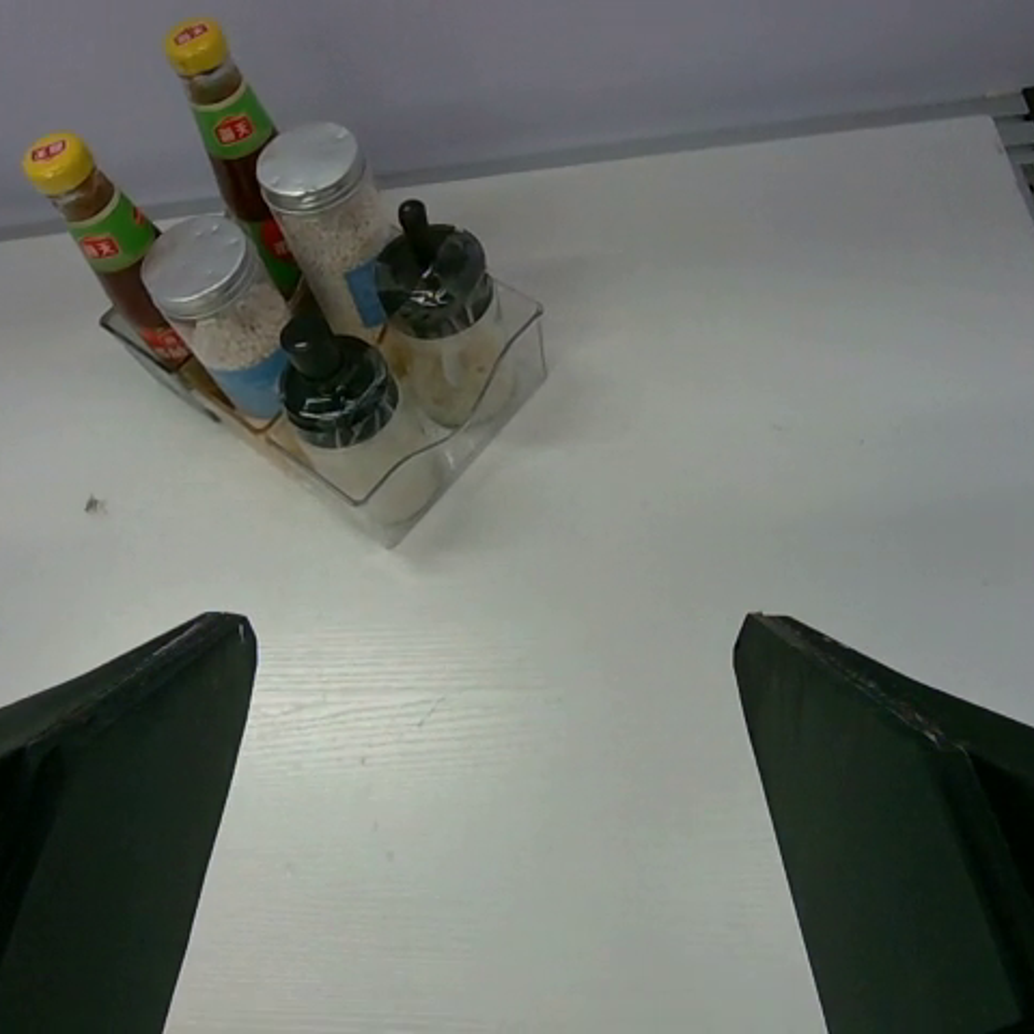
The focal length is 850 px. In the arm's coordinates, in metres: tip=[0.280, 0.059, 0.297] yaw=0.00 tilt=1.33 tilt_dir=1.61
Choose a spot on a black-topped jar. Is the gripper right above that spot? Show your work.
Black-topped jar: pixel (438, 296)
Going straight down, the gripper lands at: (599, 835)
Gap right in the image ≈ -0.062 m
Gap up in the image ≈ 0.251 m
Image right, in the arm's axes = (cos(yaw), sin(yaw)) = (cos(0.00), sin(0.00)) = (1.000, 0.000)
Image up, in the arm's axes = (-sin(yaw), cos(yaw)) = (0.000, 1.000)
Move = gap right * image right + gap up * image up = -0.062 * (1.000, 0.000) + 0.251 * (0.000, 1.000) = (-0.062, 0.251) m
New position = tip + move = (0.280, 0.059) + (-0.062, 0.251) = (0.218, 0.310) m
Distance to move = sqrt((-0.062)^2 + 0.251^2) = 0.259 m
Lined up (within 0.02 m)? 0.259 >= 0.02, so no
